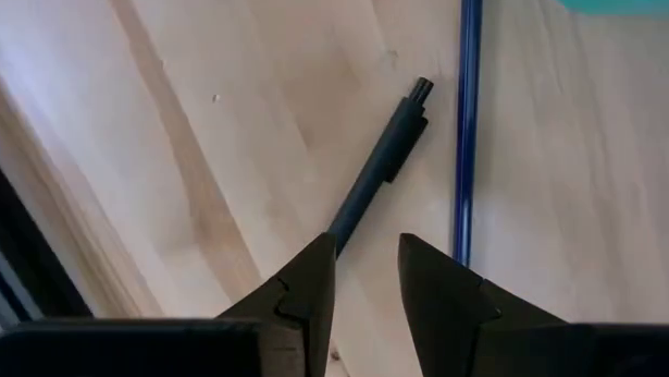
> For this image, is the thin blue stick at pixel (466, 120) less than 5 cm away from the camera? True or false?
False
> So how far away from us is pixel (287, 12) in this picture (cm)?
12.9 cm.
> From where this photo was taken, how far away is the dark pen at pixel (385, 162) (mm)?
Estimated at 139 mm.
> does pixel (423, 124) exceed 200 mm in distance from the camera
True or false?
False
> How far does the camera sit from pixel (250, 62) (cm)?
Roughly 13.5 cm from the viewpoint.
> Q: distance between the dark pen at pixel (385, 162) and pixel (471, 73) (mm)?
Somewhere around 45 mm.
